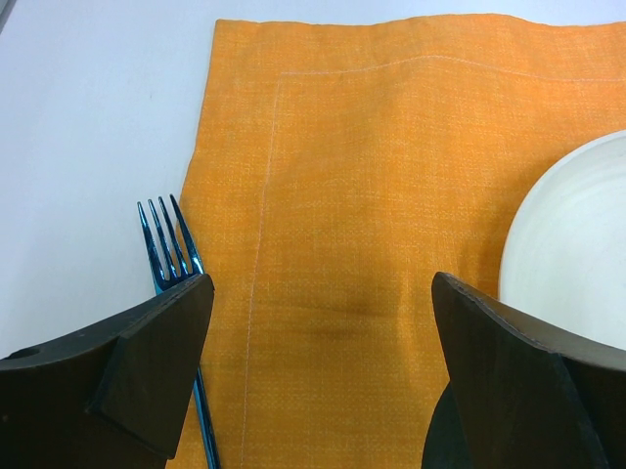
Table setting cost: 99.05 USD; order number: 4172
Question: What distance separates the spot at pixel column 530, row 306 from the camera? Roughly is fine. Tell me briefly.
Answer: 17 cm from the camera.

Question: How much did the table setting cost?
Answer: 99.05 USD

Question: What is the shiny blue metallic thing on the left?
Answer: A fork

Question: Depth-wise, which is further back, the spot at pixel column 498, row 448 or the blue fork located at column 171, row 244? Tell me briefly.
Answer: I think the blue fork located at column 171, row 244.

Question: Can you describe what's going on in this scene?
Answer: An orange cloth is spread on a white surface, with a shiny blue fork along its left side and a round white plate at the right edge. Two dark gripper fingers reach in from the bottom corners, and part of a dark object shows near the right finger.

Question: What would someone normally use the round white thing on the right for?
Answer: It is normally used for holding and serving food.

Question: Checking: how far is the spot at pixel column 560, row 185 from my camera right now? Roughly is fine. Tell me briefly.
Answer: Depth: 19 cm.

